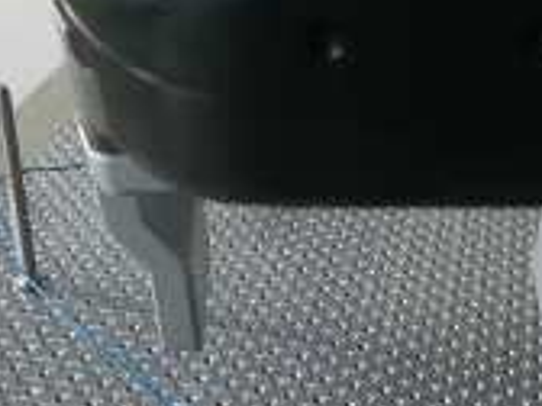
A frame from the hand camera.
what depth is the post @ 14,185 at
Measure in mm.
Its depth is about 675 millimeters.
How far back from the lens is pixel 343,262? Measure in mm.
Estimated at 759 millimeters.
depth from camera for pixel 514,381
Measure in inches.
Roughly 25.4 inches.
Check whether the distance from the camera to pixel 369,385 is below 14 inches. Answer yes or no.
no
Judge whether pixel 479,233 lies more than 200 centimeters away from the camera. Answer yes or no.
no
